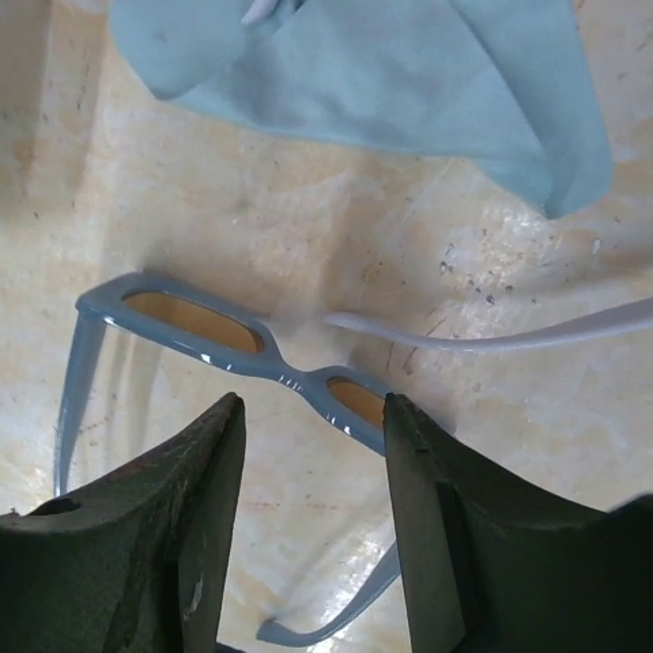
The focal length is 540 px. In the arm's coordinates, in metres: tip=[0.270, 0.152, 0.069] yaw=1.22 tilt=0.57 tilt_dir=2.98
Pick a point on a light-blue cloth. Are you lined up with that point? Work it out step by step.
Light-blue cloth: pixel (480, 80)
Spot straight below the gripper: (337, 336)
Offset right in the picture ≈ 0.043 m
Offset up in the picture ≈ 0.088 m
Picture right, in the arm's axes = (cos(yaw), sin(yaw)) = (cos(1.22), sin(1.22)) = (0.344, 0.939)
Picture up, in the arm's axes = (-sin(yaw), cos(yaw)) = (-0.939, 0.344)
Move = offset right × picture right + offset up × picture up = 0.043 × (0.344, 0.939) + 0.088 × (-0.939, 0.344) = (-0.068, 0.071) m
Goal = tip + move = (0.270, 0.152) + (-0.068, 0.071) = (0.202, 0.223) m
Length of the move = √((-0.068)² + 0.071²) = 0.098 m
Lined up (within 0.02 m)? 0.098 ≥ 0.02, so no
